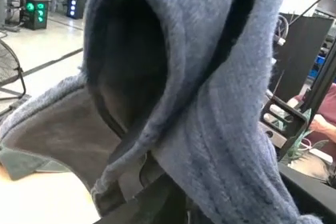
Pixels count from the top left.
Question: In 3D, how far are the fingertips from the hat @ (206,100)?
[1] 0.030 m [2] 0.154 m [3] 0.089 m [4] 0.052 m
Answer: [4]

